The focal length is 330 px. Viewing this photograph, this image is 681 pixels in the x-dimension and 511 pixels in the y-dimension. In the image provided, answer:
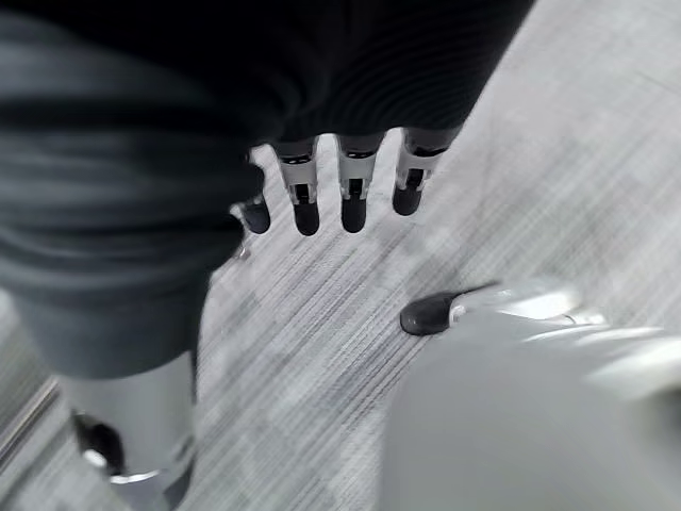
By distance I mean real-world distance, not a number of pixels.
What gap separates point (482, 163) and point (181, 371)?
2.029 feet

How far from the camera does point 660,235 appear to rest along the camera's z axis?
0.507 meters

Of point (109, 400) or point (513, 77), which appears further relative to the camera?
point (513, 77)

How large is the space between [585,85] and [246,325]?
70.9 cm

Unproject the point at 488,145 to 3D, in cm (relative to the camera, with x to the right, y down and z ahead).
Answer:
(28.0, -21.5, 57.2)

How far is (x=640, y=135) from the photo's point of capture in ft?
1.721

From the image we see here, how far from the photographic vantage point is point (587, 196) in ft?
1.750

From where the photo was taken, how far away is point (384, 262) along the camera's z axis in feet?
1.934

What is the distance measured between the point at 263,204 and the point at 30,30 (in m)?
0.129

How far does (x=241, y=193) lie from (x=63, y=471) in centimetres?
81.4

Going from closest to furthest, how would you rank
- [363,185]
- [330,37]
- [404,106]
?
[330,37] → [404,106] → [363,185]

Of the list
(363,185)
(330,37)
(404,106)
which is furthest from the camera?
(363,185)

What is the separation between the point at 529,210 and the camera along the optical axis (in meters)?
0.550

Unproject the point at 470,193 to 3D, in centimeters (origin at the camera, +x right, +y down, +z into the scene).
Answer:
(24.9, -13.4, 57.1)

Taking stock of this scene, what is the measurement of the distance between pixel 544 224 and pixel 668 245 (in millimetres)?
175

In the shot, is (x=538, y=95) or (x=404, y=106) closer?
(x=404, y=106)

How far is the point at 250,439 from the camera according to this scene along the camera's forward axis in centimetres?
61.5

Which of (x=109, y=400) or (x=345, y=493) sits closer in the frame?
(x=109, y=400)

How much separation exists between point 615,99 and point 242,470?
0.890 metres

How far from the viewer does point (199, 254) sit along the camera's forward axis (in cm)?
6.1

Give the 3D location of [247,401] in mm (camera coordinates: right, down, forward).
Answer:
(-141, 239, 622)

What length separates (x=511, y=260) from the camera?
0.549 m

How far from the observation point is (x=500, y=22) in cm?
6.8
